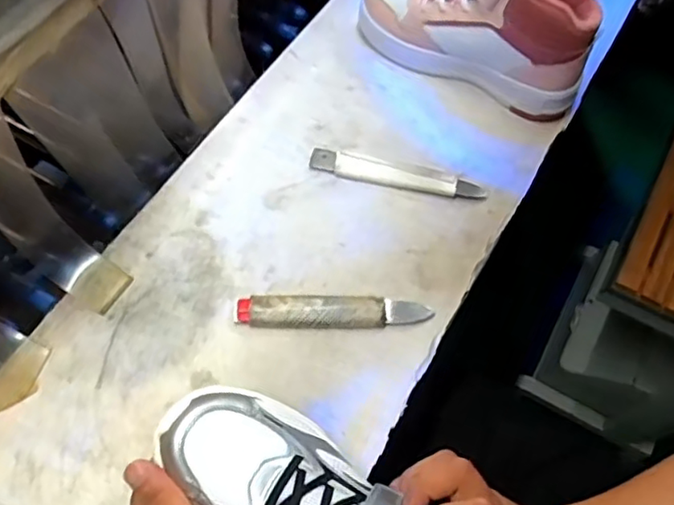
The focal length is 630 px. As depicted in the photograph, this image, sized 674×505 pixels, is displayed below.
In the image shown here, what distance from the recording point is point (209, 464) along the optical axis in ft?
1.250

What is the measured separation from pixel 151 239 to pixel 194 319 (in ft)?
0.305

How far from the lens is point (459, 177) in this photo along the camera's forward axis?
23.95 inches

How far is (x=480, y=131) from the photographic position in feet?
2.127

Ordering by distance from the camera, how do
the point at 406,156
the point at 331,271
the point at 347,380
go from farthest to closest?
1. the point at 406,156
2. the point at 331,271
3. the point at 347,380

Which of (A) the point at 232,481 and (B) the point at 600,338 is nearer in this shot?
(A) the point at 232,481

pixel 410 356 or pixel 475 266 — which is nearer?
pixel 410 356

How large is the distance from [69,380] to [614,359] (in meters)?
0.900

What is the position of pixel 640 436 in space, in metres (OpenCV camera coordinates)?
(0.571, 0.347, 1.157)

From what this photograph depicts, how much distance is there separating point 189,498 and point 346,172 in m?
0.341

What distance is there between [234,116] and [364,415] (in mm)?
336

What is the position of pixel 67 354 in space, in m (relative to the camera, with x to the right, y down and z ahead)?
(-0.223, 0.085, 0.508)

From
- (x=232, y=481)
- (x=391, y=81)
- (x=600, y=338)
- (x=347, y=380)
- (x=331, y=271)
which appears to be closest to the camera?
(x=232, y=481)

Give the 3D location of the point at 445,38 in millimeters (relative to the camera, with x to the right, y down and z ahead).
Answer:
(107, -210, 644)

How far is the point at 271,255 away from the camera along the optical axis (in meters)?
0.566

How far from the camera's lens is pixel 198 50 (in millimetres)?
581

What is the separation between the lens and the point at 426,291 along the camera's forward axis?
1.818 ft

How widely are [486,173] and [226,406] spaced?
35.2cm

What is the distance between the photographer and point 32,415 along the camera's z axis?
0.482 m

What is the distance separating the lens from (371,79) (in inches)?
26.75

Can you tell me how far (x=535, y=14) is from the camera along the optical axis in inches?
22.50

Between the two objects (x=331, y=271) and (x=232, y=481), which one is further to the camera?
(x=331, y=271)

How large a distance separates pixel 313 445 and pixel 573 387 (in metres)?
0.908
